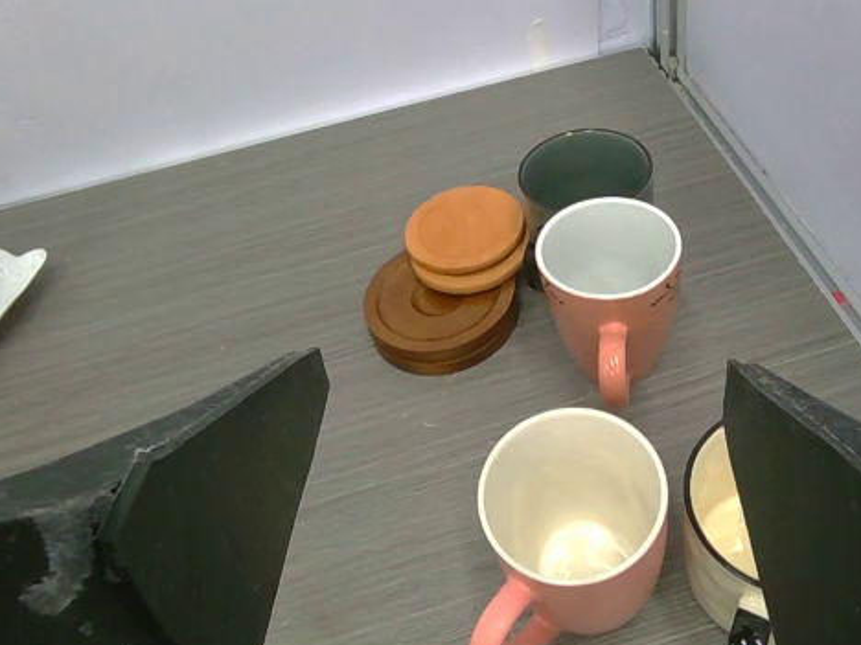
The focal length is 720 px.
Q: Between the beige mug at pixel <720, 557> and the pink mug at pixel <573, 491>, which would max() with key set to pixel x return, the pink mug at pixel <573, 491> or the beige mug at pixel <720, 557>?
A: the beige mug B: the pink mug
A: A
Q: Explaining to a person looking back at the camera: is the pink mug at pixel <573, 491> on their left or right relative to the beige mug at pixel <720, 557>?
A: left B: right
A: B
